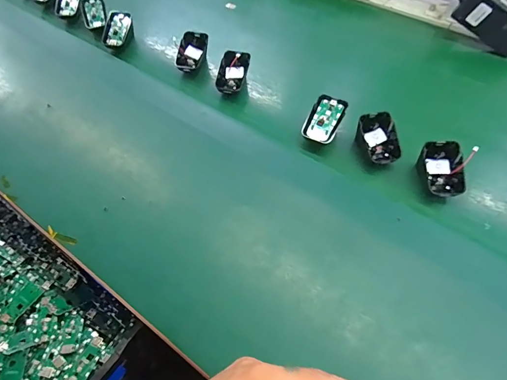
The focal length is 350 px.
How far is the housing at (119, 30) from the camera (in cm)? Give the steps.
Edge pixels: (117, 11), (117, 49)
Real size ≈ 7.0 cm
Size in pixels = 49 - 11 = 38 px
Depth = focal length · real size / size in pixels = 350 · 7.0 / 38 = 64.5 cm
